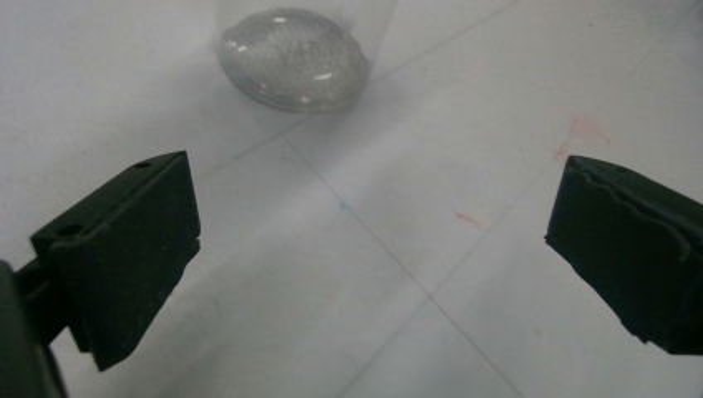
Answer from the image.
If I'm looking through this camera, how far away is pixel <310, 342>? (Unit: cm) 12.1
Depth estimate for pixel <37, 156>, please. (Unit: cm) 12.6
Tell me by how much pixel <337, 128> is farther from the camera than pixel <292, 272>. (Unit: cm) 3.5
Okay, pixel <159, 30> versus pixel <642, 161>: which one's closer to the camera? pixel <159, 30>
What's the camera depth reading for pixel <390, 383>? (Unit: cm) 12.1
